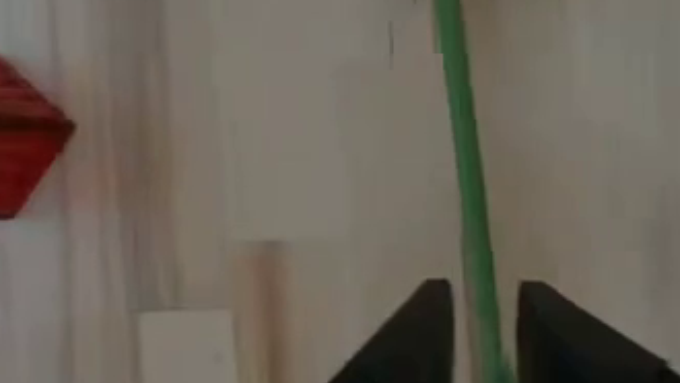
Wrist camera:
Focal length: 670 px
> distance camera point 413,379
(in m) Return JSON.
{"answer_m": 0.070}
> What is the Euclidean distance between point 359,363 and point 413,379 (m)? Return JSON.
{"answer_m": 0.008}
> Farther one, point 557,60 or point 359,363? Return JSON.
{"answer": "point 557,60"}
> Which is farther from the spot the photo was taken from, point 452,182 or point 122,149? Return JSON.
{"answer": "point 122,149"}
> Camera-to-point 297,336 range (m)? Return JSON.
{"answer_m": 0.263}
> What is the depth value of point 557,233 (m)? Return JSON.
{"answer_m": 0.233}
